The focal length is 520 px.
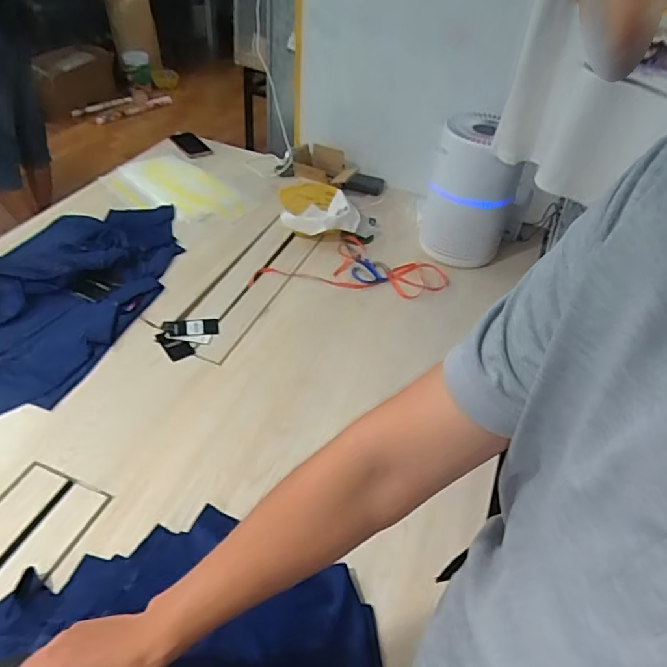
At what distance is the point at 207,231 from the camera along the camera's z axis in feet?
4.35

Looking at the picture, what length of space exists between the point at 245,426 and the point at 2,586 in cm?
39.1

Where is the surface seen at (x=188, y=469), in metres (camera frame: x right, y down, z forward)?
(-0.229, 0.213, 0.823)

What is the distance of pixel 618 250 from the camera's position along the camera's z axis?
0.27m

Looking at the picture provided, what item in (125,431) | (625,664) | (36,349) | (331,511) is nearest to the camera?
(625,664)

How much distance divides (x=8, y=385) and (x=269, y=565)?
731 millimetres

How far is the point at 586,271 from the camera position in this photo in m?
0.29

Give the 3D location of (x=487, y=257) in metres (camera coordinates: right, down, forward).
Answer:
(0.379, -0.187, 1.283)

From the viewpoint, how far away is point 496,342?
346mm

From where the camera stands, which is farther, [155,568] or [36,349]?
[36,349]

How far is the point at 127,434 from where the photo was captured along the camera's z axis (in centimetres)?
85.1

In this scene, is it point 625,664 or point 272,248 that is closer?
point 625,664

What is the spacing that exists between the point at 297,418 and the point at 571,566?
0.65 metres

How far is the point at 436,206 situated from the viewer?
4.410ft

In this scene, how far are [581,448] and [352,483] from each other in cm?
18.1

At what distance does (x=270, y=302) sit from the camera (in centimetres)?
112.1

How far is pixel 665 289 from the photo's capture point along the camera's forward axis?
0.25 metres

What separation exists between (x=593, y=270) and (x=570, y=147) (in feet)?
2.50

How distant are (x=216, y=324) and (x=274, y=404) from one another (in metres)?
0.24

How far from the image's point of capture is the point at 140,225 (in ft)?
4.33

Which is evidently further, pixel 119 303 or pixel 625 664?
pixel 119 303

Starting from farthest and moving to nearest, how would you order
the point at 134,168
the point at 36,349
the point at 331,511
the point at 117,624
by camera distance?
1. the point at 134,168
2. the point at 36,349
3. the point at 117,624
4. the point at 331,511

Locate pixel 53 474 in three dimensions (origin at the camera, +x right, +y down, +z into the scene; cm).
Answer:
(-42.9, 21.7, 80.1)
